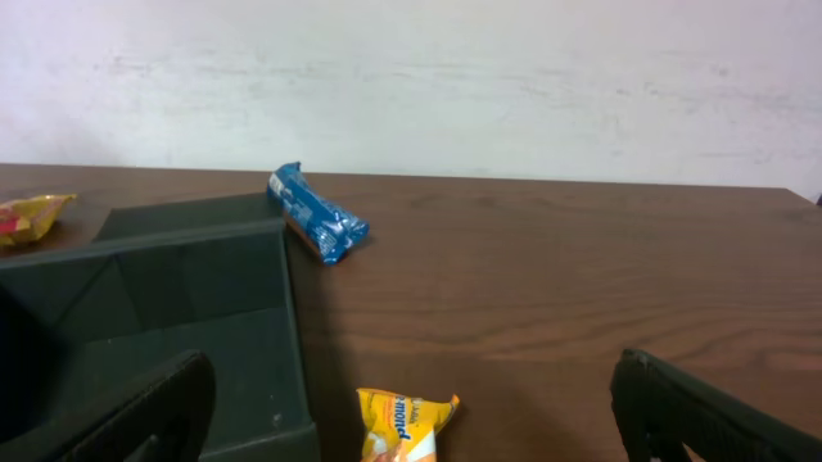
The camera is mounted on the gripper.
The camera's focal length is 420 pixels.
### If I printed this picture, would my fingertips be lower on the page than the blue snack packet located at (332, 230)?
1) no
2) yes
2)

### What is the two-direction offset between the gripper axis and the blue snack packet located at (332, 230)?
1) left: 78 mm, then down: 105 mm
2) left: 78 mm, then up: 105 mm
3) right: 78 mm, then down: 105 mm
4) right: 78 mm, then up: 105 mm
1)

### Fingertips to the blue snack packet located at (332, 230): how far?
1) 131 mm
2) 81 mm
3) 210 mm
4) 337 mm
4)

